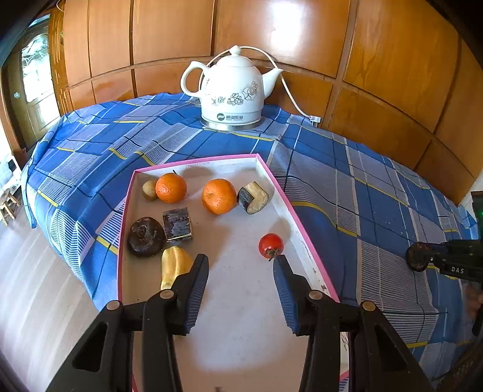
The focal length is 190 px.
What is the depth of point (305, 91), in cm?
43.5
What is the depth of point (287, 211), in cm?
20.9
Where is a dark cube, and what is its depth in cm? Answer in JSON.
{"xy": [177, 225], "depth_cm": 17.4}
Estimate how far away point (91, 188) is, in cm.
24.2
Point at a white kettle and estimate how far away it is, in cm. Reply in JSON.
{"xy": [232, 90], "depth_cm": 32.2}
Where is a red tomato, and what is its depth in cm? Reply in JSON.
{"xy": [271, 246], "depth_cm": 17.8}
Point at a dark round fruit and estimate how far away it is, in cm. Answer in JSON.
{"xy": [146, 237], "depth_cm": 17.1}
